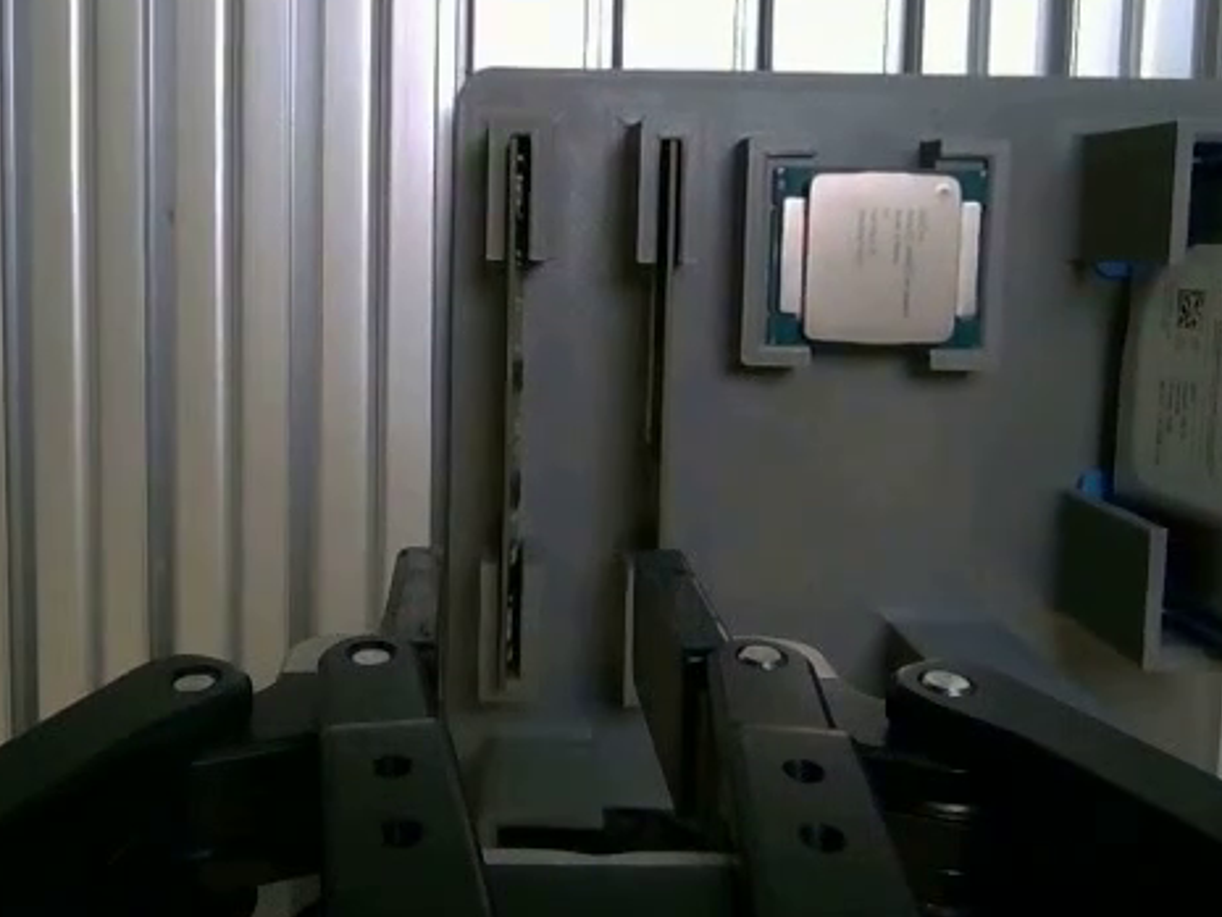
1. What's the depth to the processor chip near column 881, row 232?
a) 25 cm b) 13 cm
a
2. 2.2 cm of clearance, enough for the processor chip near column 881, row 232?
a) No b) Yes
a
